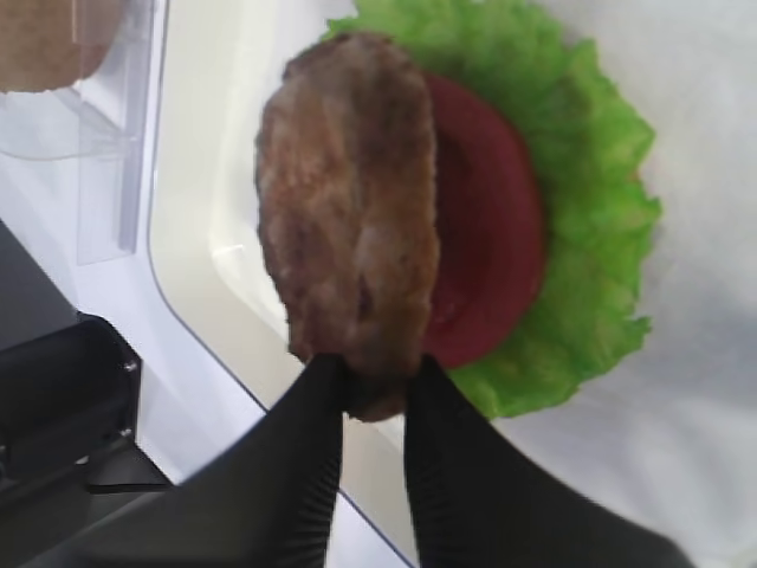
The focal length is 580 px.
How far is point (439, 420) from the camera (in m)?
0.089
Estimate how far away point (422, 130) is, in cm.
9.9
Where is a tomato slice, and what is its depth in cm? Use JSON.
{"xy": [485, 237], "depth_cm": 13.2}
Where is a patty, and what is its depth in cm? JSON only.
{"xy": [350, 201], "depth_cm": 10.6}
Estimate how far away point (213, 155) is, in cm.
24.2
